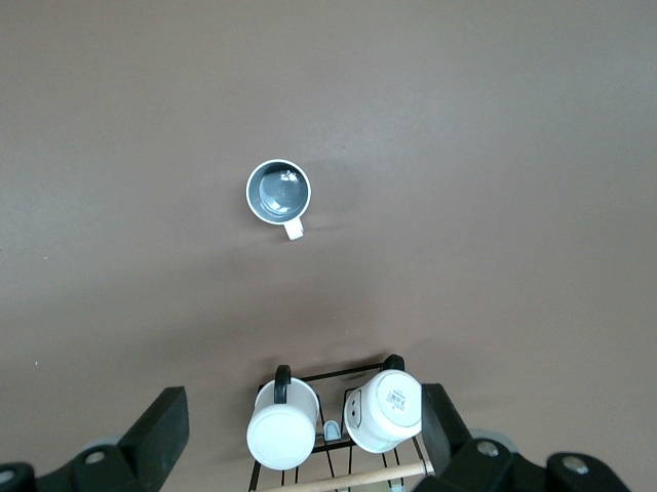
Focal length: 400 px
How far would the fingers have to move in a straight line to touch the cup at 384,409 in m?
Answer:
roughly 0.359 m
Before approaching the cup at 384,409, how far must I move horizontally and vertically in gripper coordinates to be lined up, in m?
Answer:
right by 0.079 m, down by 0.176 m
